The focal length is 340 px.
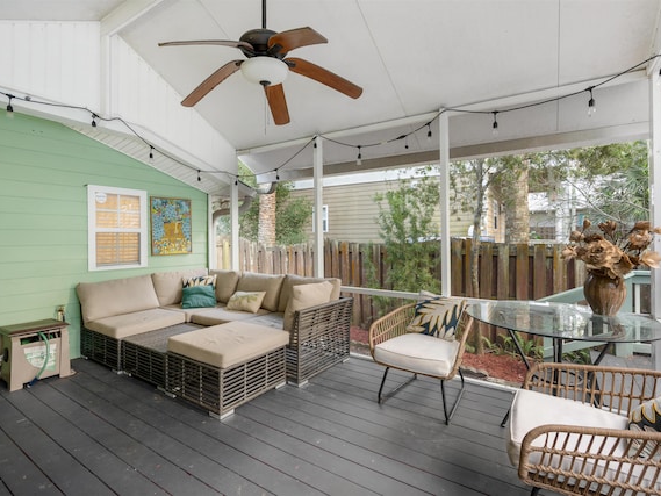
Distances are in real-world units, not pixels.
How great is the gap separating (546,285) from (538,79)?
6.86 ft

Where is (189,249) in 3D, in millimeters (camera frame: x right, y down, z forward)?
(-2164, 18, 5301)

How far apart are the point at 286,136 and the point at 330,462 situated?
3985 mm

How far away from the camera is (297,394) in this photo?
305 cm

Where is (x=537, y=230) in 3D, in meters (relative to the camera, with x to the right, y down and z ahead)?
(2.35, -0.20, 3.90)

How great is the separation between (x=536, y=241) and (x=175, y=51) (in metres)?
4.56

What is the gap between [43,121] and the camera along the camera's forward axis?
12.2 ft

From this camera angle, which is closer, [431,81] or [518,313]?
[518,313]

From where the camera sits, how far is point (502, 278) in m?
3.98

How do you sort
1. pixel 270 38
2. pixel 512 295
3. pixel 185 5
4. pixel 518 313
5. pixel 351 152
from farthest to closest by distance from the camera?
pixel 351 152
pixel 512 295
pixel 185 5
pixel 518 313
pixel 270 38

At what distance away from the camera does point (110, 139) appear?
426cm

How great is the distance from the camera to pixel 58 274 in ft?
12.6

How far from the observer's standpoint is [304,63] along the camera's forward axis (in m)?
2.25

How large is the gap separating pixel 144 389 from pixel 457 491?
272 centimetres

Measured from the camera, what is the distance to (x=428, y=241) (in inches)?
176

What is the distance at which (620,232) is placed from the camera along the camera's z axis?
3.48 meters

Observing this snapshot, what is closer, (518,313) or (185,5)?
(518,313)

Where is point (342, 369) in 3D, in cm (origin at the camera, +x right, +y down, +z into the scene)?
(12, 129, 364)

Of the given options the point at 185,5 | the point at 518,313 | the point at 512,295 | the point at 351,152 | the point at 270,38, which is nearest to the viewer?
the point at 270,38

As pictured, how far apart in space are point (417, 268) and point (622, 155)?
2.56 m

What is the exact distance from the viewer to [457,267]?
168 inches

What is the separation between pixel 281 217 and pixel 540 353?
202 inches

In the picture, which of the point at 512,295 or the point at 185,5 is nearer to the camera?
the point at 185,5
